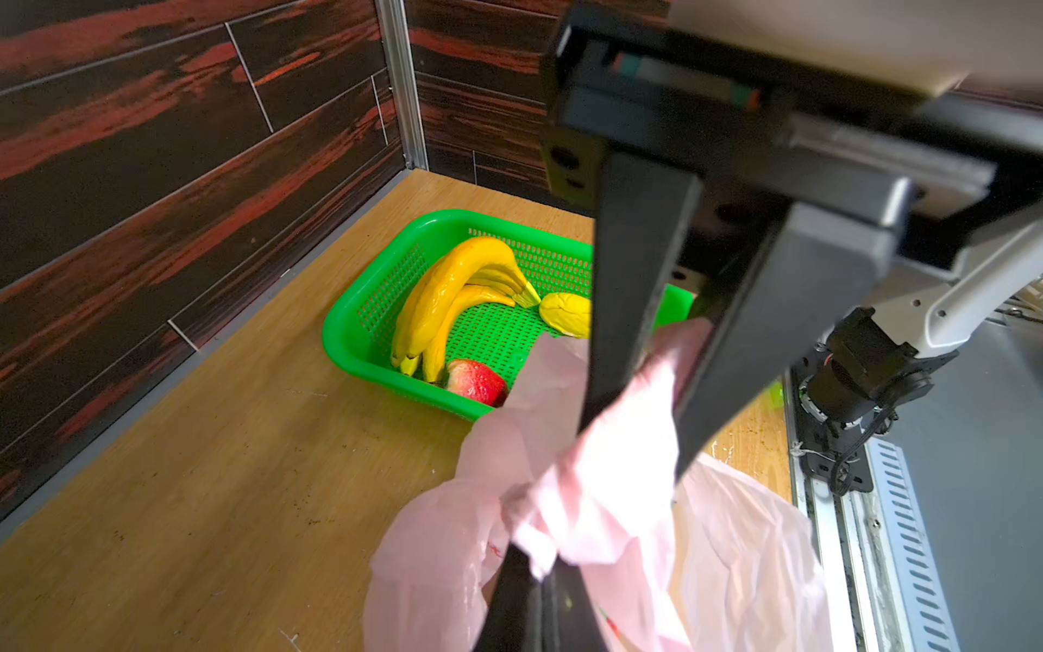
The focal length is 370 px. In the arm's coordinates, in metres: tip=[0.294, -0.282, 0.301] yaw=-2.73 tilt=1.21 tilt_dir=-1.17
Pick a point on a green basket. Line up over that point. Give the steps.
Green basket: at (344, 338)
Spot straight below the gripper: (535, 544)
Offset right in the image ≈ -0.187 m
Offset up in the image ≈ 0.220 m
Image right, in the arm's axes = (cos(yaw), sin(yaw)) = (cos(-2.73), sin(-2.73)) = (-0.916, -0.400)
Image up, in the arm's axes = (-sin(yaw), cos(yaw)) = (0.400, -0.916)
Move = offset right × image right + offset up × image up = -0.187 × (-0.916, -0.400) + 0.220 × (0.400, -0.916) = (0.259, -0.127) m
Goal = tip + move = (0.294, -0.282) + (0.259, -0.127) = (0.553, -0.409) m
Length of the move = √(0.259² + (-0.127)²) = 0.288 m
Lined up before moving (within 0.02 m)? 0.288 ≥ 0.02, so no
